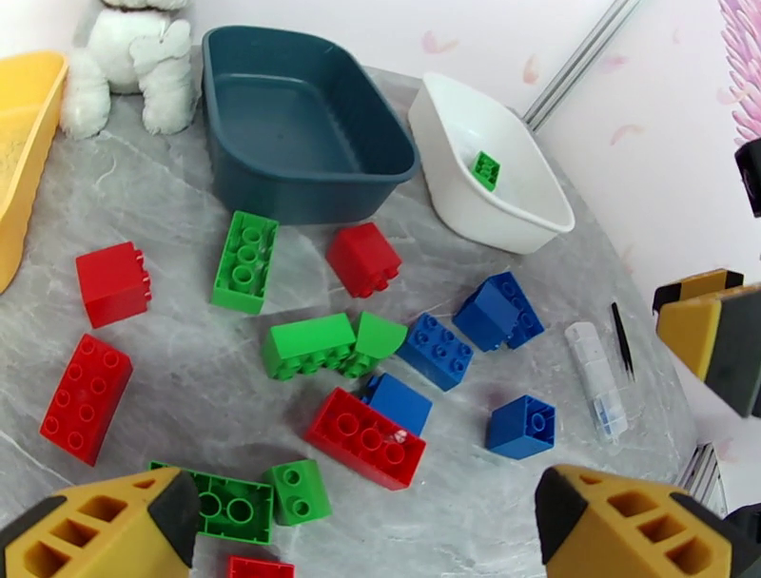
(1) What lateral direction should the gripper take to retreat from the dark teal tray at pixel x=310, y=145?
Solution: right
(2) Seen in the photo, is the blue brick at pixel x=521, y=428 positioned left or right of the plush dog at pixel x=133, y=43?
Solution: right
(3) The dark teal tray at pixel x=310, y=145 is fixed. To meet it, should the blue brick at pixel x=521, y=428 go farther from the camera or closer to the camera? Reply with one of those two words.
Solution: farther
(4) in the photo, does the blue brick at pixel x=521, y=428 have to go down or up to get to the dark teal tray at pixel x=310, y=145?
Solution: up
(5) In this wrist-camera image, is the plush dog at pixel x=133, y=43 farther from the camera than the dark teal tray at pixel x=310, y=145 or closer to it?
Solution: closer
